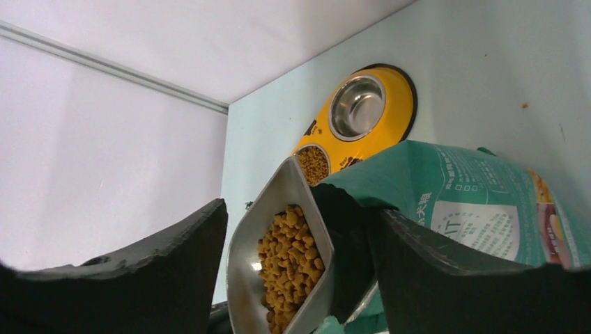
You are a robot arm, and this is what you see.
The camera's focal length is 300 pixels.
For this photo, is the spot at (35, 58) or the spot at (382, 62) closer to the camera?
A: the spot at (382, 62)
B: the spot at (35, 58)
A: the spot at (382, 62)

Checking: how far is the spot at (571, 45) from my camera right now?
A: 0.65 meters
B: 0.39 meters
B: 0.39 meters

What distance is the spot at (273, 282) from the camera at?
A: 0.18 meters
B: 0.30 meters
A: 0.18 meters

